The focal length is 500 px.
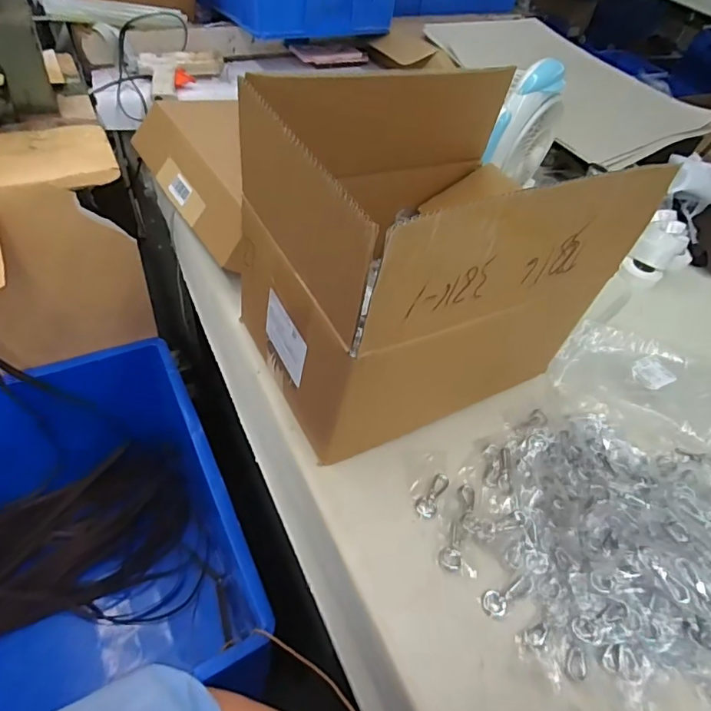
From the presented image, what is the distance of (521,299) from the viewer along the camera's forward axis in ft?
1.613

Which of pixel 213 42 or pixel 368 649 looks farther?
pixel 213 42

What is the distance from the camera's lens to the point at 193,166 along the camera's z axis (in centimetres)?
72.7

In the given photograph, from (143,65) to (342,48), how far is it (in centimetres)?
46.3

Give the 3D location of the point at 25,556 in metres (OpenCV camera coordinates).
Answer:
(-0.724, 0.441, 1.091)

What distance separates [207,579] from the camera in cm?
112.0

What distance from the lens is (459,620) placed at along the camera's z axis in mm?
476

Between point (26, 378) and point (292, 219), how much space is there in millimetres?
740

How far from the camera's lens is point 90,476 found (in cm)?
116.1

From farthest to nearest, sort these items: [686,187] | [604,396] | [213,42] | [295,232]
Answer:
1. [213,42]
2. [686,187]
3. [604,396]
4. [295,232]

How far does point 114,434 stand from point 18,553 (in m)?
0.322

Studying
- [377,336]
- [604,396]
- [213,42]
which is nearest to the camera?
[377,336]

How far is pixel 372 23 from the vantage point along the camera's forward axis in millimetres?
1111

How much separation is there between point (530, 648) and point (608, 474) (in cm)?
21.8

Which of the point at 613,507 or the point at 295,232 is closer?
the point at 295,232

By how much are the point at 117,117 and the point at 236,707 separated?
101.0cm

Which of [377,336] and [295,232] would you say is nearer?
[377,336]

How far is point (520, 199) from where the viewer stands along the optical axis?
39.6cm

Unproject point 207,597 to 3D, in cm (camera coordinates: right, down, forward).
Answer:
(-32.6, 53.4, 109.5)

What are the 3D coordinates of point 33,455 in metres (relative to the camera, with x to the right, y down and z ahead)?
(-0.705, 0.219, 1.086)

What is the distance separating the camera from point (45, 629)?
1.026 meters

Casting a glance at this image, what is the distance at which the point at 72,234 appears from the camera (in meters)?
0.796

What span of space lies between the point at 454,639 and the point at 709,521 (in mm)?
318
